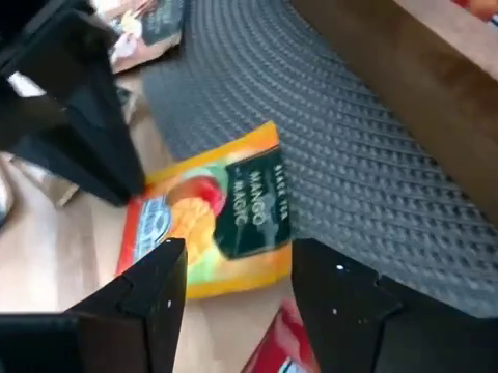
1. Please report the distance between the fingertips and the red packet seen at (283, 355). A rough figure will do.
Roughly 4 cm
